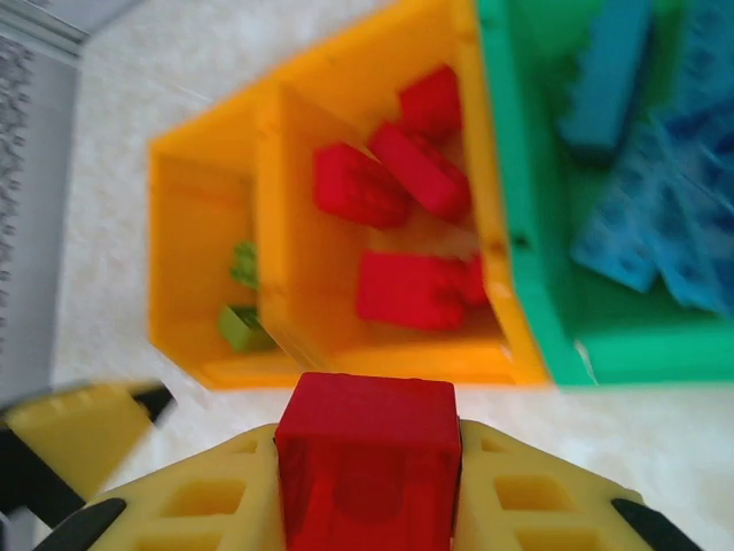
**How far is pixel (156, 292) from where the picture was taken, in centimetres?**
29.9 cm

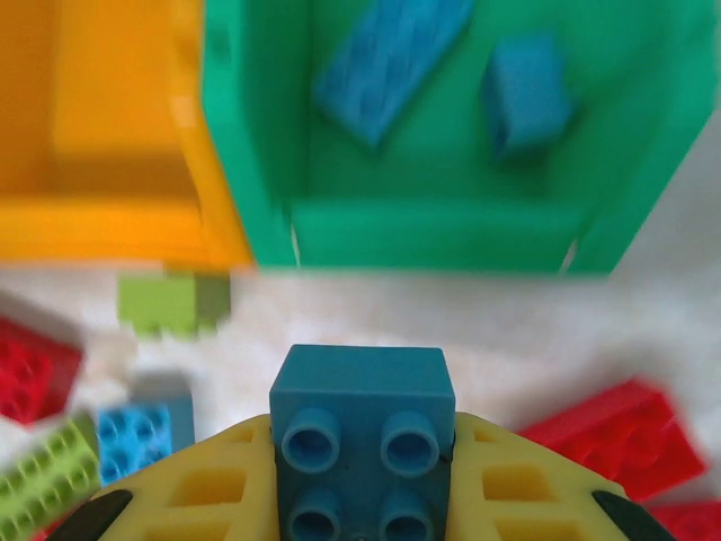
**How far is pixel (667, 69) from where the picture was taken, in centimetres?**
10.3 cm

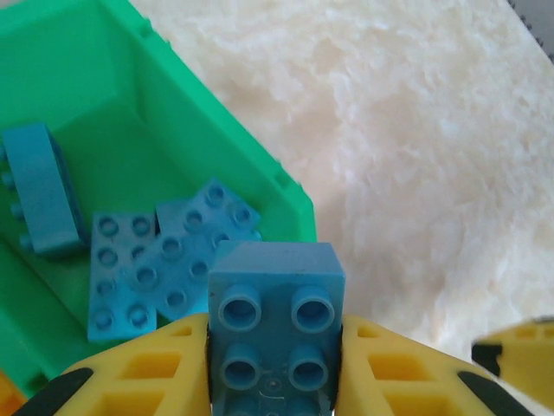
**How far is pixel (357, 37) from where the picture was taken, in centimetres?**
29.3 cm

